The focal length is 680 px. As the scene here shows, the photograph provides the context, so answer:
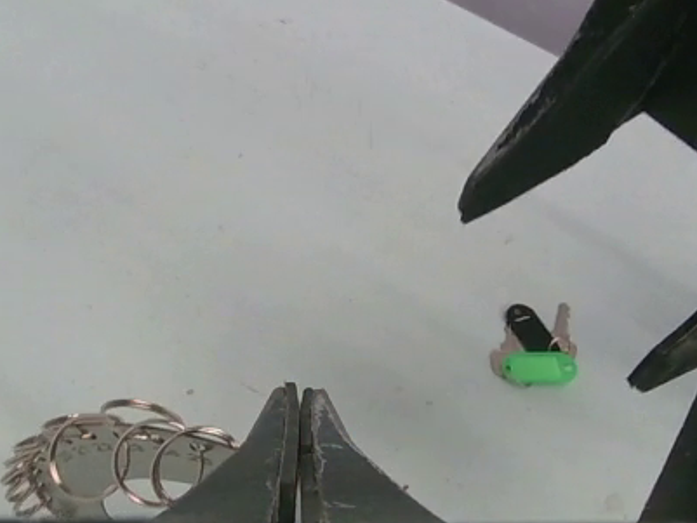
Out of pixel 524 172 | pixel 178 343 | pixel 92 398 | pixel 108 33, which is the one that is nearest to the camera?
pixel 524 172

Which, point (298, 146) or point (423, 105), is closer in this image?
point (298, 146)

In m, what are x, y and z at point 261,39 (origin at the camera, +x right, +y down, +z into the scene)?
(-0.081, -0.204, 0.642)

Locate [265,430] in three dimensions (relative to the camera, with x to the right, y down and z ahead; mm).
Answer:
(-14, 28, 112)

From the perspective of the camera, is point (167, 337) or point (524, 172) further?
point (167, 337)

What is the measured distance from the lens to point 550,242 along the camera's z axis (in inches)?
20.99

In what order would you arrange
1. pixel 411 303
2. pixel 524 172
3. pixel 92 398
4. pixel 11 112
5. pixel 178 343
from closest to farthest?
pixel 524 172 → pixel 92 398 → pixel 178 343 → pixel 411 303 → pixel 11 112

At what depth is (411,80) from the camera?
0.643 meters

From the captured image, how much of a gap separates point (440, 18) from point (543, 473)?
0.497 m

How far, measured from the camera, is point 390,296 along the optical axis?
18.39 inches

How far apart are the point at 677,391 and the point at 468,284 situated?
6.14 inches

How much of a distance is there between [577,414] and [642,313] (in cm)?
11.3

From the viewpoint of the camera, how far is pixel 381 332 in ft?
1.458

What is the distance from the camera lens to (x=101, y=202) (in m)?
0.473

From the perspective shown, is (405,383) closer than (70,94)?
Yes

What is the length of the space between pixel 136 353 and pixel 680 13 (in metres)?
0.325

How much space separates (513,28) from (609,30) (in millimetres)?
680

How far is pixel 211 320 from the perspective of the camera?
1.394 feet

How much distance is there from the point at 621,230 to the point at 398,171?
0.184m

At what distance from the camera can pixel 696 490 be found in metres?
0.424

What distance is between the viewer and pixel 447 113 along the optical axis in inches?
24.33

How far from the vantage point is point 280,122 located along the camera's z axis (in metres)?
0.569

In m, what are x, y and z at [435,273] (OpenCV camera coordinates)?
(0.061, 0.009, 0.489)
